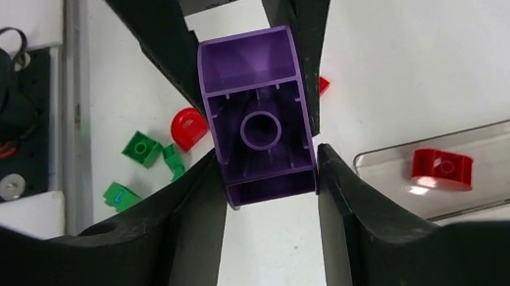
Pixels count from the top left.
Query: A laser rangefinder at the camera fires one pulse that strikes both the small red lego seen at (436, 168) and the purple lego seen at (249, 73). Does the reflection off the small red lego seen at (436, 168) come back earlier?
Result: No
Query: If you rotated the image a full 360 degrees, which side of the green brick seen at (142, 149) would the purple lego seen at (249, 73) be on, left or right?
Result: Right
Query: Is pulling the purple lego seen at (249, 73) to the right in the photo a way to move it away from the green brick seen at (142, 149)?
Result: Yes
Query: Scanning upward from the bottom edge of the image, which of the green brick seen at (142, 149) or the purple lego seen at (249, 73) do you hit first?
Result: The green brick
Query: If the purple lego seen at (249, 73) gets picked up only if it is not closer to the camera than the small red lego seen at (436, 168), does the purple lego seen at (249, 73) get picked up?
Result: No
